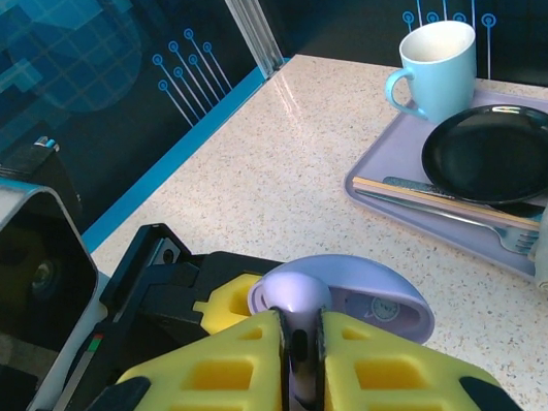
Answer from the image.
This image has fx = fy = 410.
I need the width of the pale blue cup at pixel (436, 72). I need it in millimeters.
about 92 mm
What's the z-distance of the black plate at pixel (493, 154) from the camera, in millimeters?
about 443 mm
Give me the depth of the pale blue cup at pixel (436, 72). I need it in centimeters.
about 44.8 cm
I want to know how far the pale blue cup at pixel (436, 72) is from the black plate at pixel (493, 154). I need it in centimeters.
about 11.0 cm
